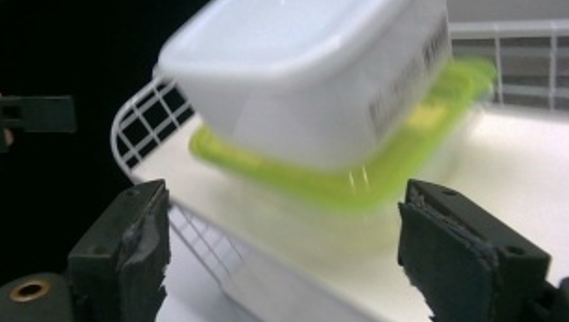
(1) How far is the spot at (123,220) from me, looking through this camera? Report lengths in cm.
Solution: around 7.8 cm
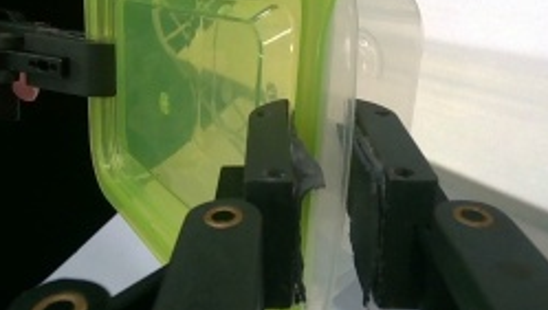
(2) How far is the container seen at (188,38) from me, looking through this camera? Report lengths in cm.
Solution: around 18.5 cm
